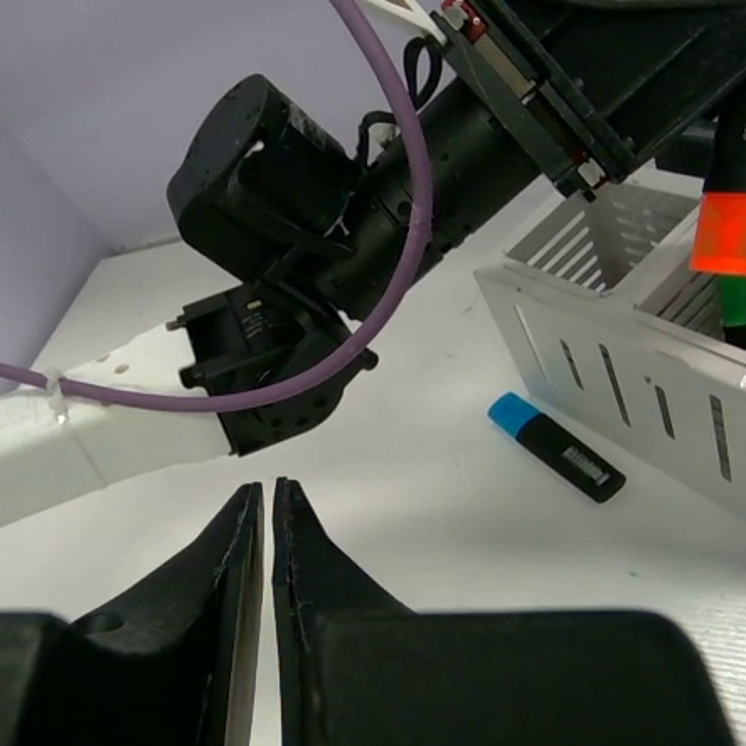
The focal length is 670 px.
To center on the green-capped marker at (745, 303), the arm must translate right.
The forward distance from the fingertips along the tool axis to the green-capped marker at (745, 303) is 16.4 cm.
